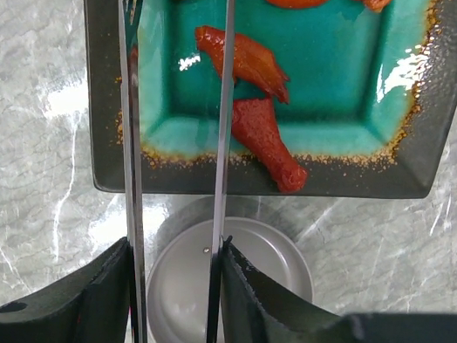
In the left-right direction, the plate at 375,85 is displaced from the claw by 4.5 inches to the right.
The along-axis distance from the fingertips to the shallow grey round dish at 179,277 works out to 1.2 inches.
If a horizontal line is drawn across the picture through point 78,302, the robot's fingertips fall above it.
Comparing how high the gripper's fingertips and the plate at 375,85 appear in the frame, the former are lower.
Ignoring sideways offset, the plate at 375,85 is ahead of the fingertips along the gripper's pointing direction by 4.0 inches.
